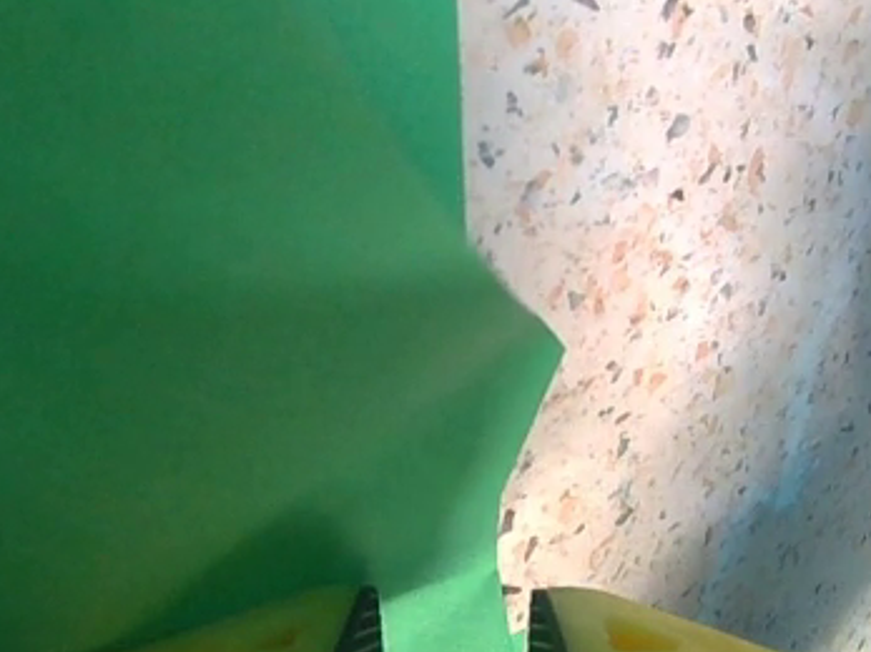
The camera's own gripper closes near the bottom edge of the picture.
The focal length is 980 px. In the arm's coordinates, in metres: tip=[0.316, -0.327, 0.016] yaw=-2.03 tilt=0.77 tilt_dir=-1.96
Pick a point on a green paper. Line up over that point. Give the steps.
Green paper: pixel (71, 292)
Where the gripper would land: (409, 599)
Error right in the image ≈ -0.027 m
Error up in the image ≈ 0.044 m
Image right, in the arm's axes = (cos(yaw), sin(yaw)) = (cos(-2.03), sin(-2.03)) = (-0.443, -0.896)
Image up, in the arm's axes = (-sin(yaw), cos(yaw)) = (0.896, -0.443)
Move = error right × image right + error up × image up = -0.027 × (-0.443, -0.896) + 0.044 × (0.896, -0.443) = (0.051, 0.005) m
New position = tip + move = (0.316, -0.327) + (0.051, 0.005) = (0.367, -0.322) m
Distance to move = √(0.051² + 0.005²) = 0.051 m
Lined up to begin with (within 0.02 m)? 0.051 ≥ 0.02, so no
